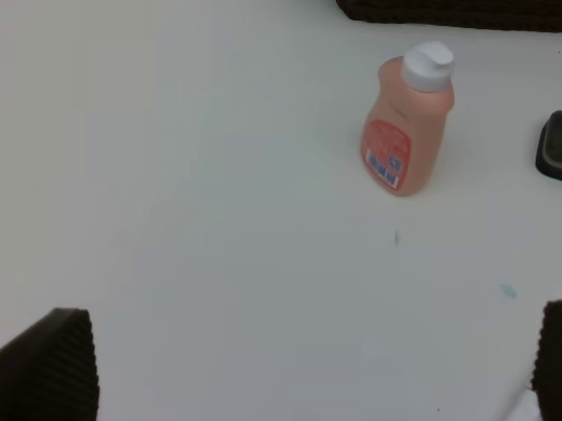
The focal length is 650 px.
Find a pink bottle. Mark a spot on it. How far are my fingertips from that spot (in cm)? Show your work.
Where the fingertips would meet: pixel (316, 325), depth ~ 12.4 cm
Pink bottle: pixel (409, 125), depth ~ 36.5 cm
Forward = object depth - fingertip depth = 36.5 - 12.4 = 24.1 cm
Right of the fingertips ~ 5.8 cm
Down from the fingertips ~ -5.3 cm
Total distance = sqrt(forward**2 + right**2 + down**2) = sqrt(24.1**2 + 5.8**2 + (-5.3)**2) = 25.3 cm
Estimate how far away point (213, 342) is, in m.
0.361
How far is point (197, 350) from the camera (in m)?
0.358
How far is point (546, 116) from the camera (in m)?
0.476
